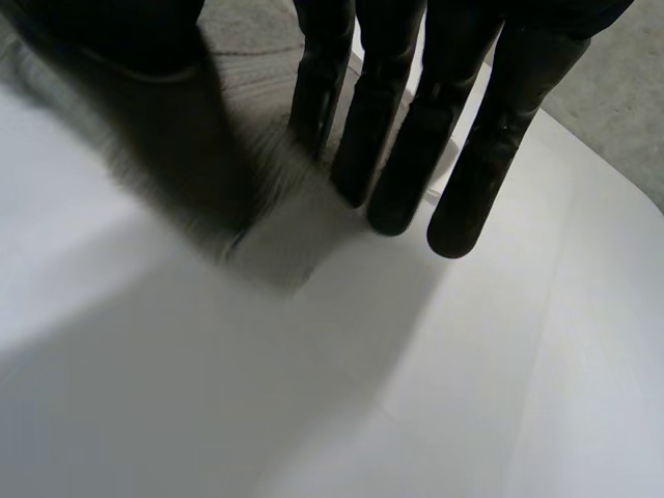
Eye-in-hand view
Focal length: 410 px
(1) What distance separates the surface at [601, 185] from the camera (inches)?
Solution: 17.6 inches.
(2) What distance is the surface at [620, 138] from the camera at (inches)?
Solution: 20.1 inches.
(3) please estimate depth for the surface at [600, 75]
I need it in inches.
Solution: 19.5 inches.
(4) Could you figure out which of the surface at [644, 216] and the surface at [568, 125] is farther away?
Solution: The surface at [568, 125].
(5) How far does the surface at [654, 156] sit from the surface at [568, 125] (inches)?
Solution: 4.1 inches.
